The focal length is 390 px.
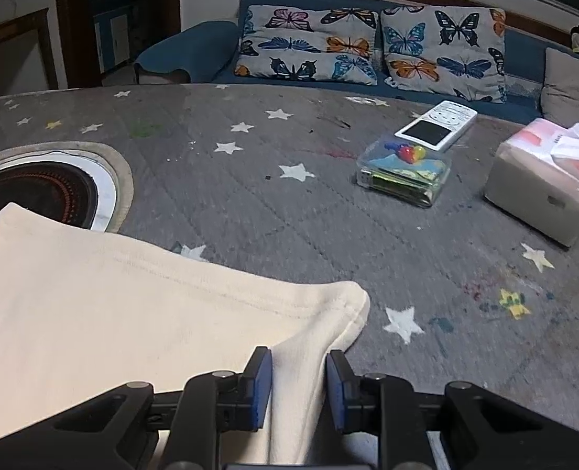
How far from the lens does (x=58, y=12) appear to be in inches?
74.59

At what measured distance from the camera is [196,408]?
7.7cm

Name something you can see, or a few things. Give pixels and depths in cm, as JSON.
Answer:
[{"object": "cloth", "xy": [88, 311], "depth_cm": 18.7}]

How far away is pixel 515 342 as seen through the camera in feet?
0.607

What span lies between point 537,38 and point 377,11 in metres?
0.877

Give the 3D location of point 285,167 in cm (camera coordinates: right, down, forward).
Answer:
(-0.3, -5.5, 31.6)

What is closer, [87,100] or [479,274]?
[479,274]

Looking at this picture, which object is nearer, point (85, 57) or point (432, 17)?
point (432, 17)

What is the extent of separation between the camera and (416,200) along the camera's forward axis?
11.07 inches

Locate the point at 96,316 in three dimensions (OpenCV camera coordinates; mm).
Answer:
(-102, 42, 184)

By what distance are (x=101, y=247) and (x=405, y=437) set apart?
21.7 cm

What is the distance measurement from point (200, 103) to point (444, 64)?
5.058ft

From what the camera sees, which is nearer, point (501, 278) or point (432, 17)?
point (501, 278)

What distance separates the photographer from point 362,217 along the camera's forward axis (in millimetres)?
266

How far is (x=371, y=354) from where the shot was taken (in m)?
0.177

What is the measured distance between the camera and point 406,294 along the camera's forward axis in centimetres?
21.2

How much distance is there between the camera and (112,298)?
19.5 cm

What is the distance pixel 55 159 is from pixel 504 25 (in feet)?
6.364
